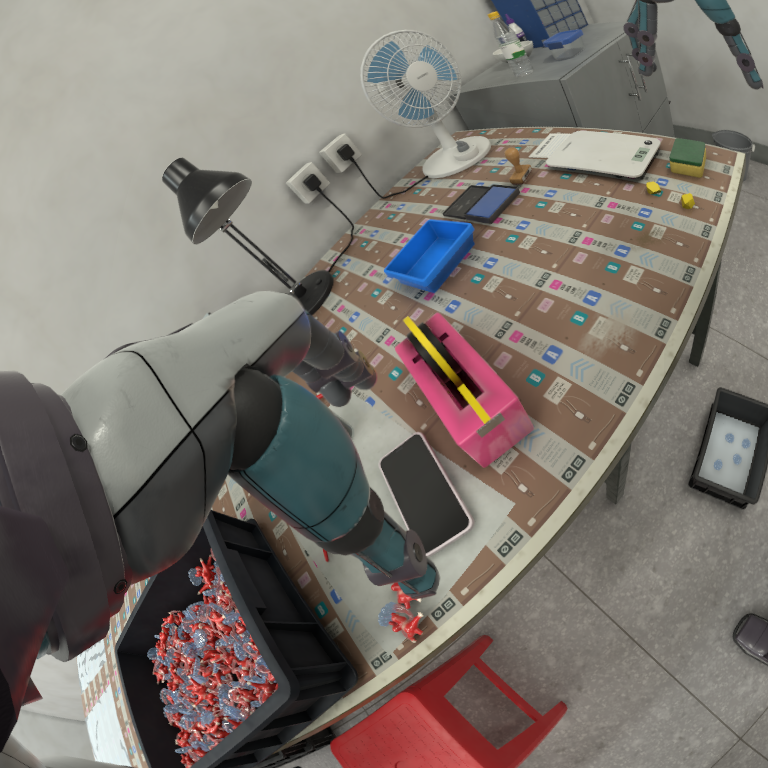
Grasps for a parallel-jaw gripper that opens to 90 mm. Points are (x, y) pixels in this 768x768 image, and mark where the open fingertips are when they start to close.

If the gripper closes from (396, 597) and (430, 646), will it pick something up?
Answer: Yes

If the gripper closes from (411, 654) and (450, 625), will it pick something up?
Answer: No

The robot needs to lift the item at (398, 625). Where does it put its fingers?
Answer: [[405, 603], [418, 645]]

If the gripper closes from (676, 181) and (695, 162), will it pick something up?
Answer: No

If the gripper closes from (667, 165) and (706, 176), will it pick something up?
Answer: Yes

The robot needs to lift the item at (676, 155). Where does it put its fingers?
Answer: [[668, 162], [708, 168]]

